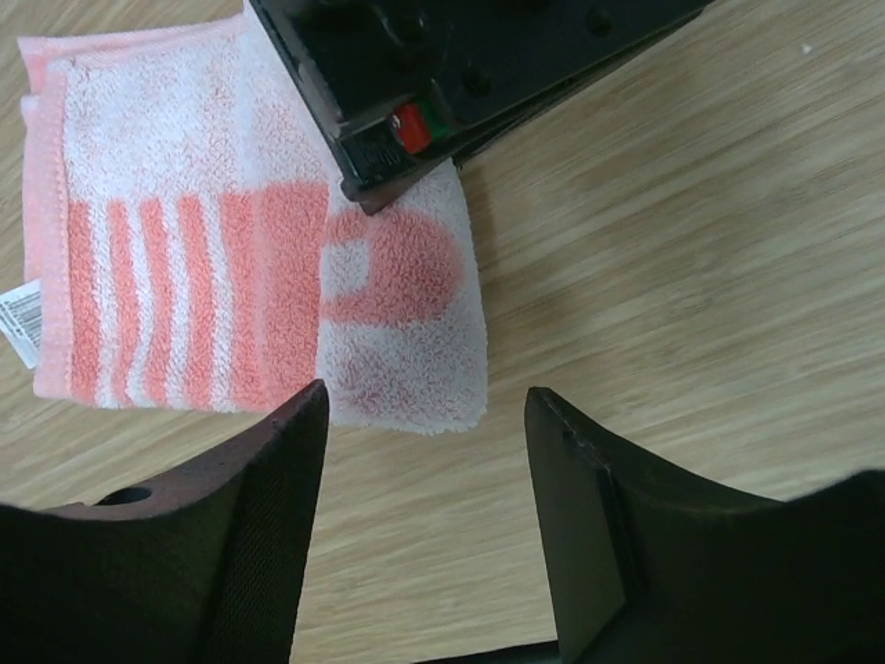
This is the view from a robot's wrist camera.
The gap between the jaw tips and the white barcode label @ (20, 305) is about 188 mm.
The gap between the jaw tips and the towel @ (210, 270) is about 96 mm.
